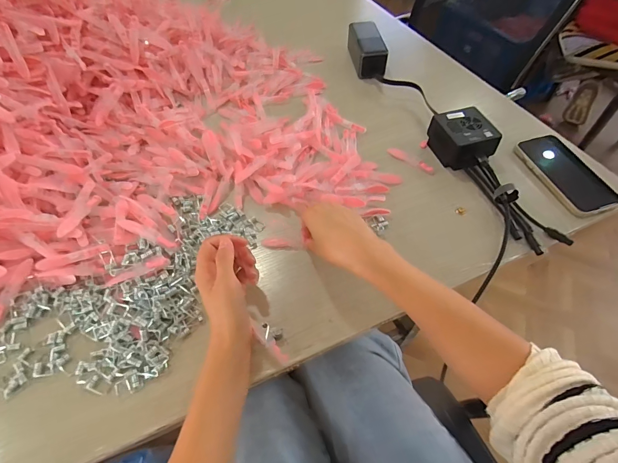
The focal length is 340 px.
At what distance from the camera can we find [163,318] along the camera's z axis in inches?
14.62

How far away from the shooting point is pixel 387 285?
1.061ft

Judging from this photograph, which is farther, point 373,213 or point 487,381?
point 373,213

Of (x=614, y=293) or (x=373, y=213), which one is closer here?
(x=373, y=213)

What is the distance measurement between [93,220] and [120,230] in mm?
71

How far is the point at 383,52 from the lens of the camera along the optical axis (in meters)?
0.61

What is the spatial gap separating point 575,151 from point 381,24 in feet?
1.69

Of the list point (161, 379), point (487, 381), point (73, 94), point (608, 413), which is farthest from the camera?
point (73, 94)

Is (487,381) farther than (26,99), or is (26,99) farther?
(26,99)

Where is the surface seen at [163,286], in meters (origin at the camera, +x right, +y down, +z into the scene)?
(-0.168, 0.063, 0.390)

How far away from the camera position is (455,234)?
17.30 inches

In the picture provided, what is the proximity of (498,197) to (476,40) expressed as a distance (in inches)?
56.43

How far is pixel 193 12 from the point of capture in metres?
0.68

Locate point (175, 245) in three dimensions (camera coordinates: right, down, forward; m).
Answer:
(-0.167, 0.018, 0.423)

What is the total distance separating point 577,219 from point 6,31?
0.82 m

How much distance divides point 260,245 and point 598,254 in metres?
1.35

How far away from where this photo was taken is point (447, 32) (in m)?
1.67

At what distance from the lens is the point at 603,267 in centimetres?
119.5

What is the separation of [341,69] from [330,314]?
1.660ft

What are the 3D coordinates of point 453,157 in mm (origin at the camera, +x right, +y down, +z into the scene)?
(207, -106, 483)

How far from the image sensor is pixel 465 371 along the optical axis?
315 millimetres

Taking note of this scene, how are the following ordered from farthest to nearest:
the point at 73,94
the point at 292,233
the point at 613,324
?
the point at 613,324 > the point at 73,94 > the point at 292,233

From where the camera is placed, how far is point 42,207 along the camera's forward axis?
0.44 metres
